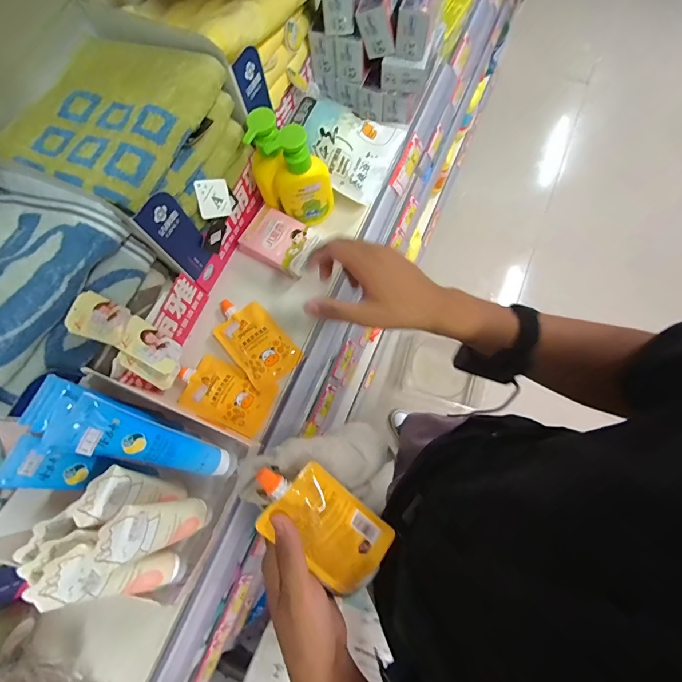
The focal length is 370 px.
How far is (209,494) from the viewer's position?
1.347ft

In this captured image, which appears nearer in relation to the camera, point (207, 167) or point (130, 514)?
point (130, 514)

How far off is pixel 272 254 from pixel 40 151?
24.9cm

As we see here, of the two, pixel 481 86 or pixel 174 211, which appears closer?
pixel 174 211

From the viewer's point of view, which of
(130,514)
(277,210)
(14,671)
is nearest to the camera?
(130,514)

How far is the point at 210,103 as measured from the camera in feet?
1.260

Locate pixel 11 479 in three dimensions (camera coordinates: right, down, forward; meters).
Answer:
(-0.278, 0.117, 0.314)

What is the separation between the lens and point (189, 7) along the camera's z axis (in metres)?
0.477

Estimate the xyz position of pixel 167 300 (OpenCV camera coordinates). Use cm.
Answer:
(-20.5, -4.8, 44.2)

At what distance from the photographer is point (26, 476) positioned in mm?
321

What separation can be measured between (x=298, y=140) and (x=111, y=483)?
0.387 m

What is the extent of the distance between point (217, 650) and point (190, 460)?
1.732 ft

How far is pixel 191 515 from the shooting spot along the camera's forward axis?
359 mm

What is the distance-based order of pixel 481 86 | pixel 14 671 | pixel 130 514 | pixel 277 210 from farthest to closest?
pixel 481 86 > pixel 277 210 > pixel 14 671 > pixel 130 514

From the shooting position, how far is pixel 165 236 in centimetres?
39.6

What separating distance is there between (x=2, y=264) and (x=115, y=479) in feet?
0.678

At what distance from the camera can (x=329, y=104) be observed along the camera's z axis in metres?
0.515

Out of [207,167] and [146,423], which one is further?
[207,167]

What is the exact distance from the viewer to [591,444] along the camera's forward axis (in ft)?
1.125

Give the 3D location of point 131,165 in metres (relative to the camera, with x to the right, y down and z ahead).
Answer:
(-0.192, -0.162, 0.343)

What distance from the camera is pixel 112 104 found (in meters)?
0.372

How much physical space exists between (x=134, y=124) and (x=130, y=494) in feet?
1.130

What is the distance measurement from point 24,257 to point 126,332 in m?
0.112
